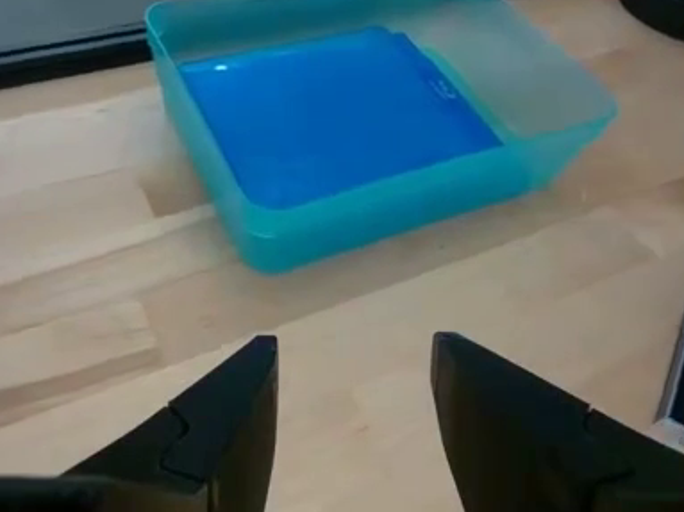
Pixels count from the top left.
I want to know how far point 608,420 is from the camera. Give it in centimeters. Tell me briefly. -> I'd estimate 7 cm.
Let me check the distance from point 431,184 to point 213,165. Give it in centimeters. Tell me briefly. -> 13 cm or so.
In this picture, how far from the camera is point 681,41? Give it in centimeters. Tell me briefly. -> I'd estimate 60 cm.
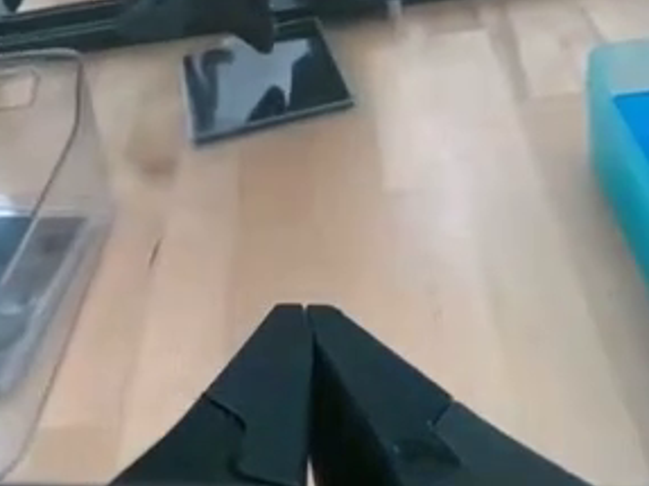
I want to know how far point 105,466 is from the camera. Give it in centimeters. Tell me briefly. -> I'd estimate 34 cm.
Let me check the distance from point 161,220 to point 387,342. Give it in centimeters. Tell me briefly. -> 18 cm or so.
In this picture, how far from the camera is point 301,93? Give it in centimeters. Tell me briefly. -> I'd estimate 56 cm.
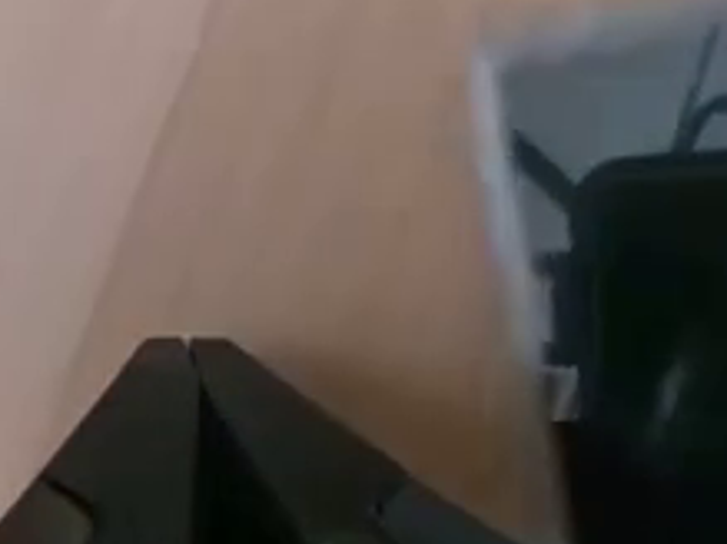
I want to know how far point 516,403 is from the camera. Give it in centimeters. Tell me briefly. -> I'd estimate 10 cm.
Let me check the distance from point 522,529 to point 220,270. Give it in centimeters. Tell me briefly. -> 4 cm or so.
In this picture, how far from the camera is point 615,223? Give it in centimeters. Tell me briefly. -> I'd estimate 10 cm.
